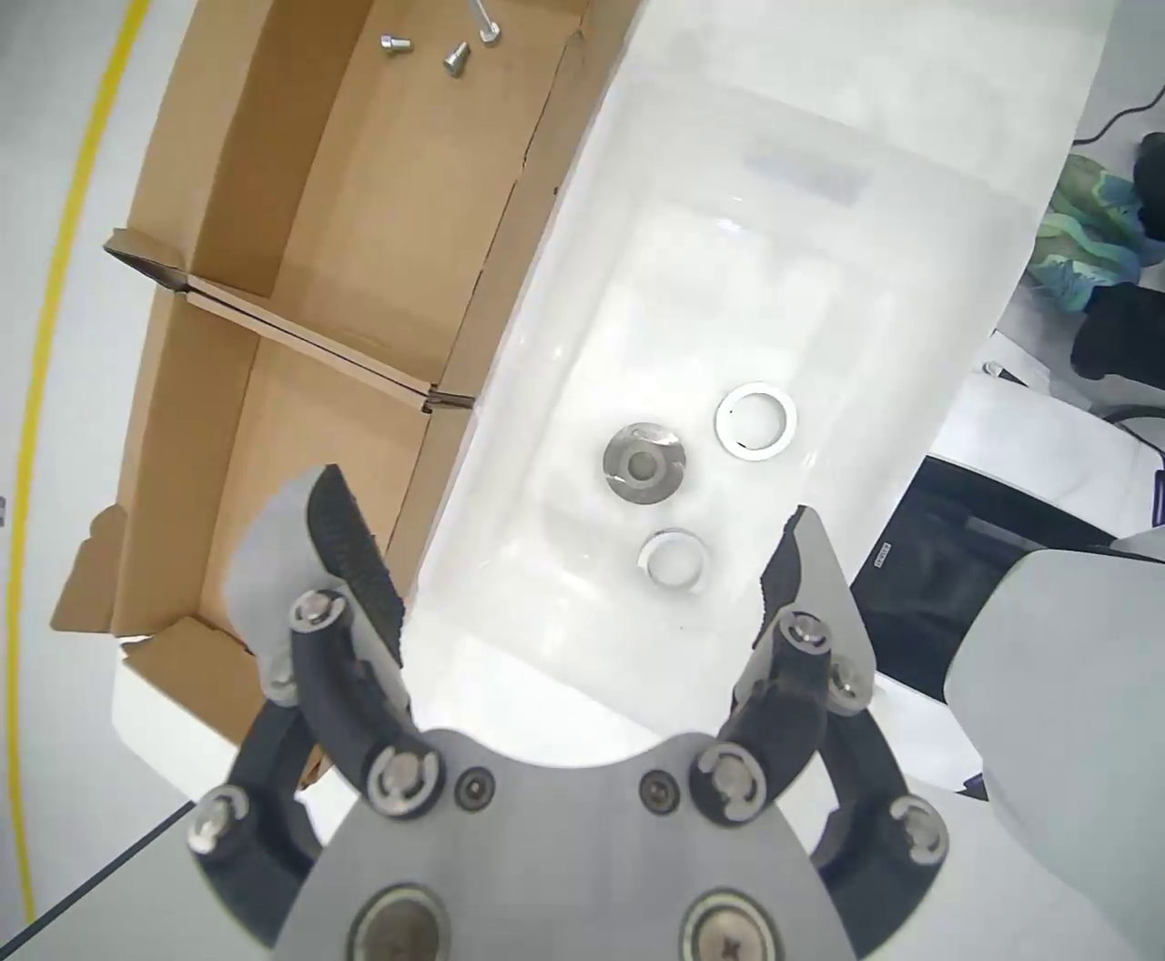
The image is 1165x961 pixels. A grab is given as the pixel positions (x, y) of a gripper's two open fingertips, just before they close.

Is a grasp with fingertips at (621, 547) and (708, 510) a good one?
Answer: No

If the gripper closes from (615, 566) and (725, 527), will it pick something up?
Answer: Yes

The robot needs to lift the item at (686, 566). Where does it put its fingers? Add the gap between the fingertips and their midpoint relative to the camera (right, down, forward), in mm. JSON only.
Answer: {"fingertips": [[624, 565], [724, 556]], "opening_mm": 69, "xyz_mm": [75, 53, 306]}

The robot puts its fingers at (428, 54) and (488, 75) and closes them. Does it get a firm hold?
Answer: Yes

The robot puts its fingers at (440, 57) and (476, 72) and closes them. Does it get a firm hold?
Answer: Yes

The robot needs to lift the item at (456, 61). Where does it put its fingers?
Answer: [[438, 54], [479, 72]]

